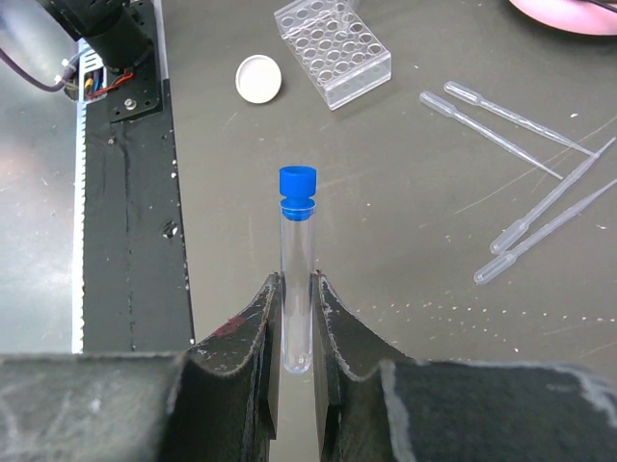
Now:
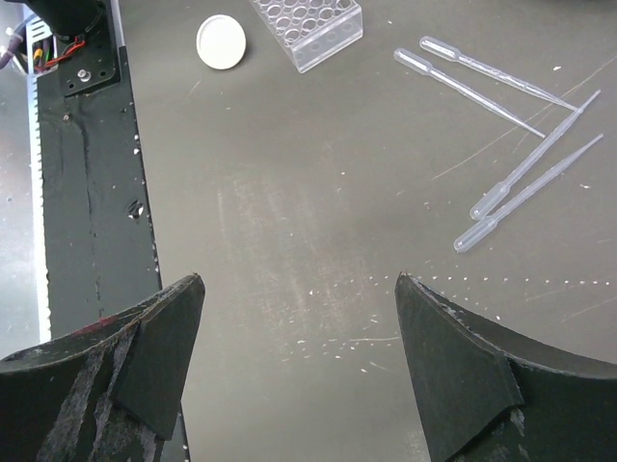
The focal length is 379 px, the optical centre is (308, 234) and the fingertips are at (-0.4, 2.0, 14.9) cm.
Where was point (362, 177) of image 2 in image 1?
[386, 209]
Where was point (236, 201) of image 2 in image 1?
[266, 226]
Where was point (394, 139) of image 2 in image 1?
[418, 174]
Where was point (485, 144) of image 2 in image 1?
[505, 183]
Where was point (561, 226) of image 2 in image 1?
[578, 264]
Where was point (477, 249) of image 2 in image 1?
[496, 282]
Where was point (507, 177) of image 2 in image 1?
[526, 215]
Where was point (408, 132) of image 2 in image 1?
[431, 169]
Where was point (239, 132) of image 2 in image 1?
[271, 162]
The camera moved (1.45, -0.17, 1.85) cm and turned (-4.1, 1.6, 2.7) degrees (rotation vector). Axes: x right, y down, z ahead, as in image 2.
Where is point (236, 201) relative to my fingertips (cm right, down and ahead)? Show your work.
Match in image 1: (266, 226)
Lens distortion: small
Without the rotation = (266, 226) rotated by (4.1, -1.6, -2.7) degrees = (254, 201)
Disparity in x = 254 - 236 = 18 px
Pixels from centre = 254 - 308 = -54 px
Depth = (focal length * move right - pixels from centre * move ahead) / disparity = (379 * 1.45 - (-54) * 1.85) / 18 = (549.55 - (-99.9)) / 18 = 649.45 / 18 = 36.1 cm
Right of the camera = (x - centre x) * depth / focal length = (236 - 308) * 36.1 / 379 = -6.9 cm
Down from the camera = (y - centre y) * depth / focal length = (201 - 234) * 36.1 / 379 = -3.1 cm
From the fingertips = (right, down, depth) - fingertips = (-6.9, -3.1, 36.1) - (-0.4, 2.0, 14.9) = (-6.5, -5.1, 21.2) cm
Between the fingers? no
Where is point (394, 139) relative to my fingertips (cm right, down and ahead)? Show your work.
Match in image 1: (418, 174)
Lens distortion: small
Without the rotation = (418, 174) rotated by (4.1, -1.6, -2.7) degrees = (405, 141)
Disparity in x = 405 - 394 = 11 px
Pixels from centre = 405 - 308 = 97 px
Depth = (focal length * move right - pixels from centre * move ahead) / disparity = (379 * 1.45 - 97 * 1.85) / 11 = (549.55 - 179.45) / 11 = 370.1 / 11 = 33.6 cm
Right of the camera = (x - centre x) * depth / focal length = (394 - 308) * 33.6 / 379 = 7.6 cm
Down from the camera = (y - centre y) * depth / focal length = (139 - 234) * 33.6 / 379 = -8.4 cm
From the fingertips = (right, down, depth) - fingertips = (7.6, -8.4, 33.6) - (-0.4, 2.0, 14.9) = (8.0, -10.4, 18.7) cm
Between the fingers? no
